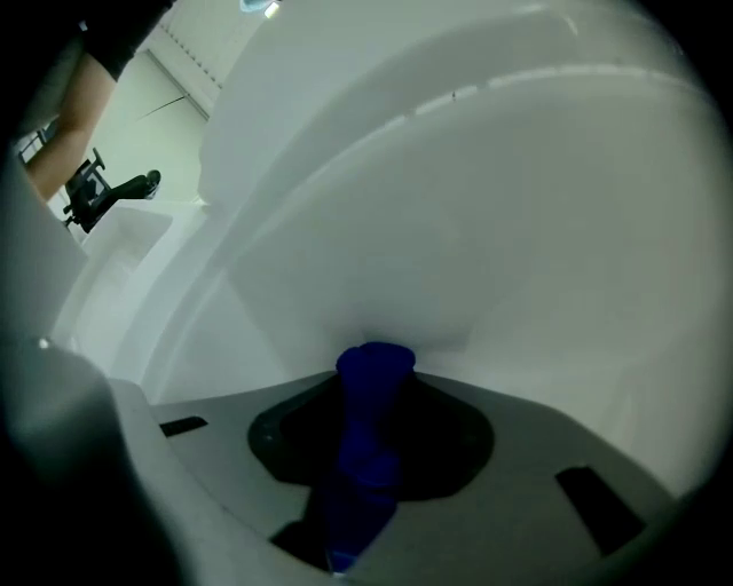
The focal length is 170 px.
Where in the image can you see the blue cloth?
[363, 458]

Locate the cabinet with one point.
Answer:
(494, 218)

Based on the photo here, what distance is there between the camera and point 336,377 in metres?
0.094

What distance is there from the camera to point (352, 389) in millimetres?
89

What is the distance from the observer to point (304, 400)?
0.205ft

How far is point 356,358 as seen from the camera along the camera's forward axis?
95mm

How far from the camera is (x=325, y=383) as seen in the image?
0.084 metres
